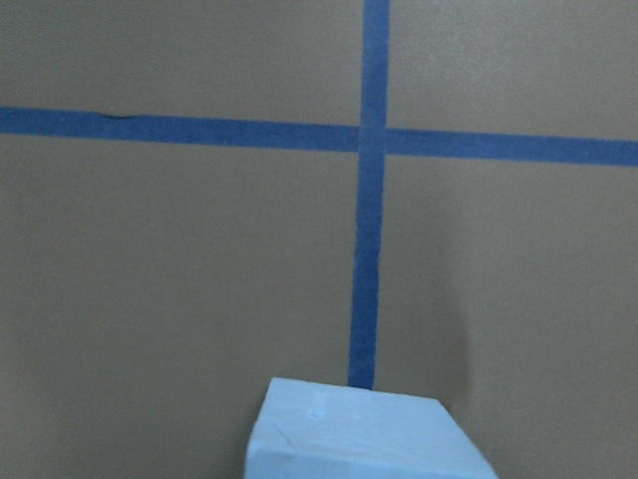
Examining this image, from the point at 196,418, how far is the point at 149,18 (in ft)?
0.494

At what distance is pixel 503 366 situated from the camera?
0.172 m

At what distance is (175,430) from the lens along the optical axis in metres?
0.169

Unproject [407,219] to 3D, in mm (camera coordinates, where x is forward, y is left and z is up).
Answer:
(173, -33, 7)

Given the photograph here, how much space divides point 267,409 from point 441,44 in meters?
0.144

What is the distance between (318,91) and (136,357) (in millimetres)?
120

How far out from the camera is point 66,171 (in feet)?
0.561

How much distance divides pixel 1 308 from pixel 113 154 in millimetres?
70

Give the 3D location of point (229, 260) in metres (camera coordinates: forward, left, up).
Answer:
(0.171, 0.033, -0.009)

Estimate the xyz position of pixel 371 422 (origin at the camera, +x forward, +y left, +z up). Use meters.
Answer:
(0.137, -0.016, -0.055)

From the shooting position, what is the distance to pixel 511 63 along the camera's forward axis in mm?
175

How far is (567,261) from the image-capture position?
17.4cm

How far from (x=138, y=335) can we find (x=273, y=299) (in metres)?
0.052

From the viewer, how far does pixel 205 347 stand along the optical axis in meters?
0.170

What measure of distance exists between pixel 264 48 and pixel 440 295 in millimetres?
114

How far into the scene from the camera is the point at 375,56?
6.85 inches

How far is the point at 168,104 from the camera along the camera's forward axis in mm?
172

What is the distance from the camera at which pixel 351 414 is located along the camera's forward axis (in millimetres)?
141
